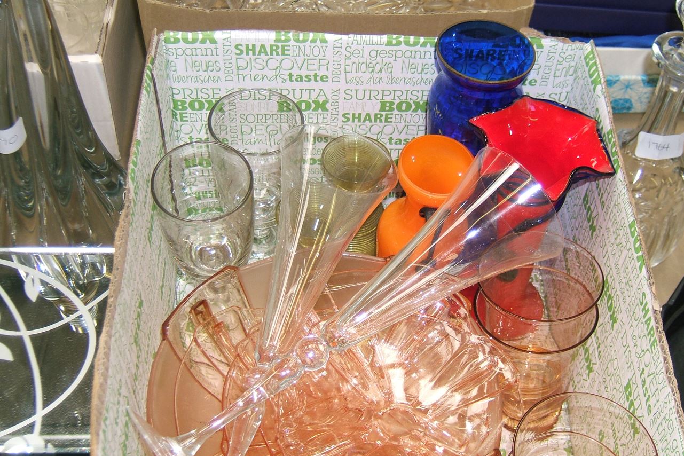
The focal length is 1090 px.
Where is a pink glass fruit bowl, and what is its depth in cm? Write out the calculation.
Position in the image: (338, 408)
Edge pixels: (154, 371), (501, 430)
Apparent size = √((501 − 154)² + (430 − 371)²) = 352 px
Real size ≈ 21.6 cm
Depth = focal length × real size / apparent size = 1090 × 21.6 / 352 = 66.9 cm
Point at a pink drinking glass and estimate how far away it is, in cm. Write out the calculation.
Position in the image: (541, 321)
Edge pixels: (506, 424), (567, 240)
Apparent size = √((567 − 506)² + (424 − 240)²) = 194 px
Real size ≈ 13.1 cm
Depth = focal length × real size / apparent size = 1090 × 13.1 / 194 = 73.6 cm
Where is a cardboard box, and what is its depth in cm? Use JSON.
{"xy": [645, 77], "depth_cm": 99.3}
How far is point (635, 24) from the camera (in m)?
0.999
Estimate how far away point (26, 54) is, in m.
0.706
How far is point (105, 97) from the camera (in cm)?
79.8
